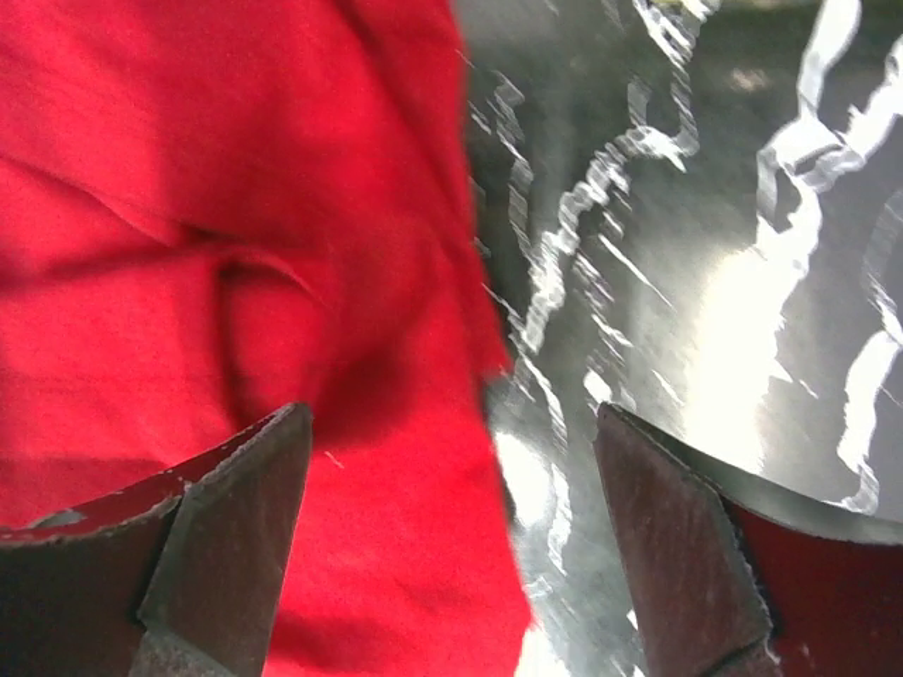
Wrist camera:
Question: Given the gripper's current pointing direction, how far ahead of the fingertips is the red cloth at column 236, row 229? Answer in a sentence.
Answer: Looking down the gripper's axis, the fingertips are behind the red cloth at column 236, row 229 by 5.9 cm.

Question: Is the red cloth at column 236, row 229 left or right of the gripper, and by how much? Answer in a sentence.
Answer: The side-to-side move that centers the gripper on the red cloth at column 236, row 229 is 6.8 cm left.

